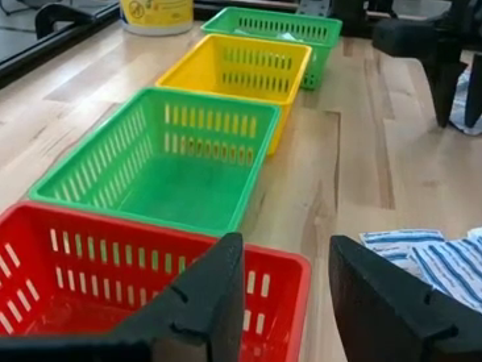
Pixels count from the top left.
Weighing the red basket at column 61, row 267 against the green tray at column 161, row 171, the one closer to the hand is the red basket.
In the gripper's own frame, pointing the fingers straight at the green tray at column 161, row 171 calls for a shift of 88 mm to the left and 65 mm down.
